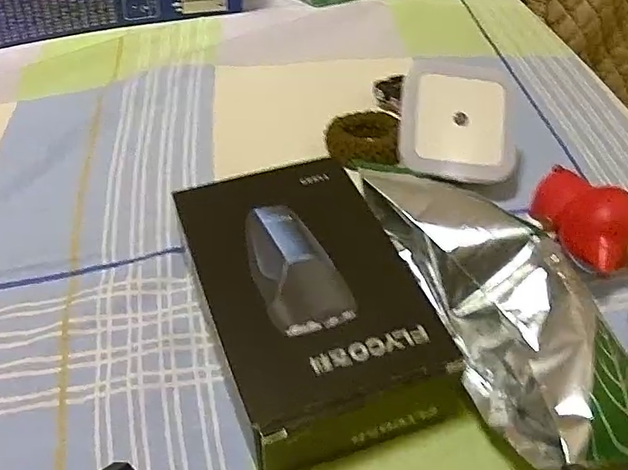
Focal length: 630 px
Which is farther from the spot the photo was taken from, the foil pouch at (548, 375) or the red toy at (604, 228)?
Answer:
The red toy is further.
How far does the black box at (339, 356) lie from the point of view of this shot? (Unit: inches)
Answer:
Looks like 8.4 inches.
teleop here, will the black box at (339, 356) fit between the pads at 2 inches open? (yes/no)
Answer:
no
